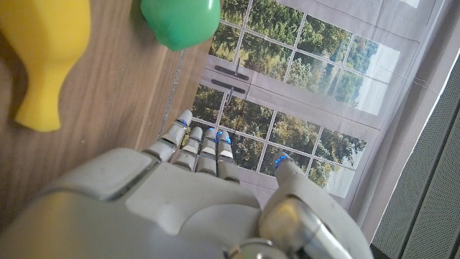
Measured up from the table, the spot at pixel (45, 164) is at 0.0 cm.
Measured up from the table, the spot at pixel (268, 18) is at 16.1 cm.
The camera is 10.2 cm above the table.
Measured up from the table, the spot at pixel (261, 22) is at 14.1 cm.
